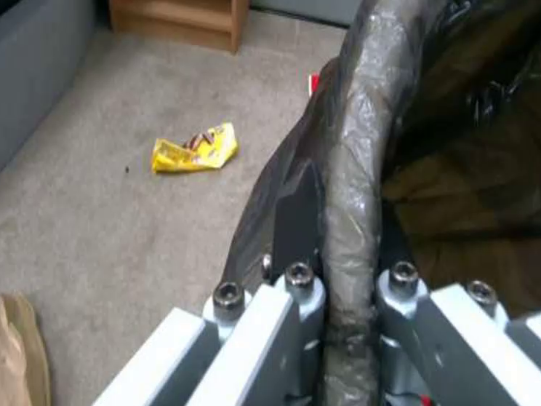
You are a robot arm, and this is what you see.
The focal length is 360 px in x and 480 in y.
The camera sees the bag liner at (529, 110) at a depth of 18.9 centimetres.
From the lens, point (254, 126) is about 89.5 centimetres away.
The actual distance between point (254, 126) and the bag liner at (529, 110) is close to 73.8 centimetres.
